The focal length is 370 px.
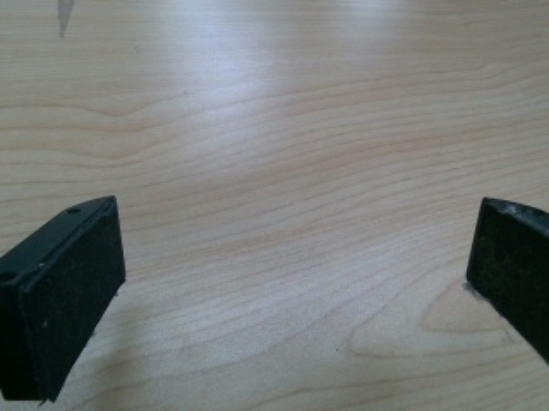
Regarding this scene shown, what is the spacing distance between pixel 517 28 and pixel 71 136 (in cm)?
31.3

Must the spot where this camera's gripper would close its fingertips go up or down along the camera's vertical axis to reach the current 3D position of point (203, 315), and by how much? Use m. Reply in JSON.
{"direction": "down", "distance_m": 0.026}

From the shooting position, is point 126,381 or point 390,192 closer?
point 126,381

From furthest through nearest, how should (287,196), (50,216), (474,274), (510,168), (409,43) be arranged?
(409,43)
(510,168)
(287,196)
(50,216)
(474,274)

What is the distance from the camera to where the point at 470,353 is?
0.394 feet

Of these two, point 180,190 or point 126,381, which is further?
point 180,190

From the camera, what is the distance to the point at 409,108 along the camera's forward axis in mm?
195

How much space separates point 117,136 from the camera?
0.488 feet

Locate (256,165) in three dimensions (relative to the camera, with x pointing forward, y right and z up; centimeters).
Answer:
(15.3, -0.8, 1.7)

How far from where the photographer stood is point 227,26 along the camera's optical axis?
0.215 m

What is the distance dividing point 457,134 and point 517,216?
0.121 meters

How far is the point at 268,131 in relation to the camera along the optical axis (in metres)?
0.166

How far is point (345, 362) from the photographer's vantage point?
0.111 metres

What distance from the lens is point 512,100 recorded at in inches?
8.58

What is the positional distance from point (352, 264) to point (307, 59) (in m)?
0.127

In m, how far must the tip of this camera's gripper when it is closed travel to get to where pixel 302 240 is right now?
0.022

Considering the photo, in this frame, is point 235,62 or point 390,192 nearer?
point 390,192

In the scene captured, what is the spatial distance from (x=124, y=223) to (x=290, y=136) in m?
0.081

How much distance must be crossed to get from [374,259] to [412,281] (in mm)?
15

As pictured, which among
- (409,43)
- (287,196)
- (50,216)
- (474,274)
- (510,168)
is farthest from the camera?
(409,43)

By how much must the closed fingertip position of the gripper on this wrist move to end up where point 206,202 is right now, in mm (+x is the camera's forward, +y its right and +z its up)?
(23, -29, 8)

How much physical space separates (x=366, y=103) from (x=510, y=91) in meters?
0.099

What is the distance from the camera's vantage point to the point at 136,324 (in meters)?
0.106

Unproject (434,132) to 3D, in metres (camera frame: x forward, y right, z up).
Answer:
(0.187, 0.079, 0.036)

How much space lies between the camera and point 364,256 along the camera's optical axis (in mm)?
135

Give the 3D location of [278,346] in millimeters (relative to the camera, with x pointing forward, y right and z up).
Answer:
(110, 1, -42)

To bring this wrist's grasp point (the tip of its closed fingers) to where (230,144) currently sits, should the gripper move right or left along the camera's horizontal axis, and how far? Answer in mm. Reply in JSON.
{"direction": "left", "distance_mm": 23}
